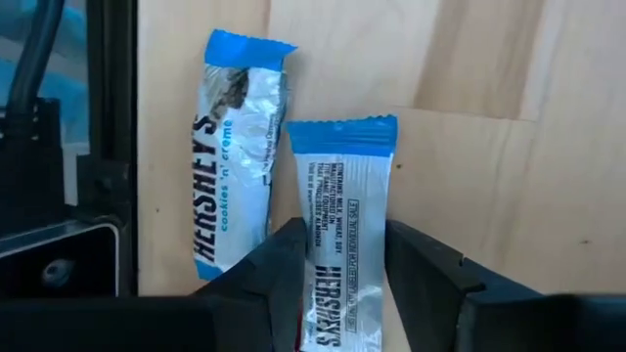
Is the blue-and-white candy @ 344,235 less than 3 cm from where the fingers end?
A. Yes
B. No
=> A. Yes
